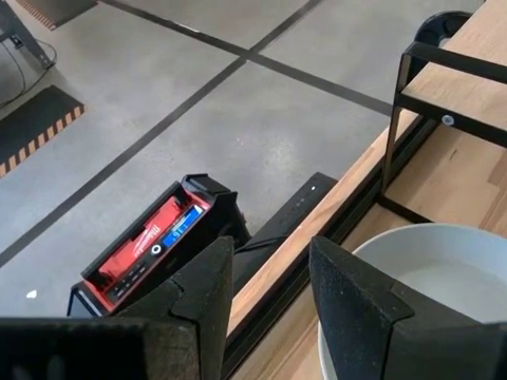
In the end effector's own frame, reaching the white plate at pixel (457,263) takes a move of 173 mm right, 102 mm down and 159 mm forward.
